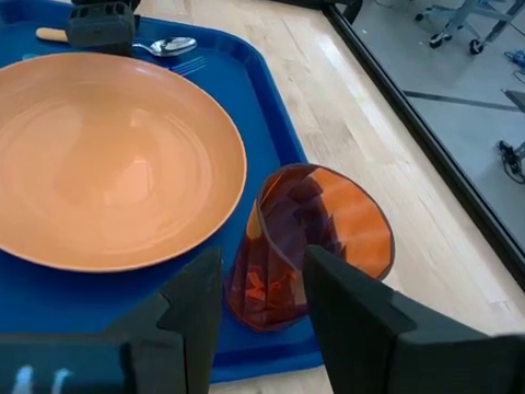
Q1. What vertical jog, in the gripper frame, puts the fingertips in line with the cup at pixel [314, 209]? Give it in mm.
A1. Down: 34 millimetres.

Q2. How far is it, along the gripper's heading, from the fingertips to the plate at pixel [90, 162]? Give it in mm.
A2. 215 millimetres.

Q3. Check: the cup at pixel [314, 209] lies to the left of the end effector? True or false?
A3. False.

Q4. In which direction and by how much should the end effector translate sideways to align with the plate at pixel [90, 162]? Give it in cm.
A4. Left: 13.5 centimetres.

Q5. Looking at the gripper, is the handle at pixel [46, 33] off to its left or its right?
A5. Left.

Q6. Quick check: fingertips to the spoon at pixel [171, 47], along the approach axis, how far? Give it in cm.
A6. 39.6 centimetres.

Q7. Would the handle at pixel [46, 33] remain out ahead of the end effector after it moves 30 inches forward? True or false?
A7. False.

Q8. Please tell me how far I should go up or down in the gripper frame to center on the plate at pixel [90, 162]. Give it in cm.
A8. Down: 2.5 centimetres.

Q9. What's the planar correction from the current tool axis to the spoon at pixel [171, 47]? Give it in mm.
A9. Left: 83 millimetres / up: 79 millimetres.

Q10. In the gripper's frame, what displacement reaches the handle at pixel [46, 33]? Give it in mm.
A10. Left: 226 millimetres / up: 94 millimetres / forward: 361 millimetres.

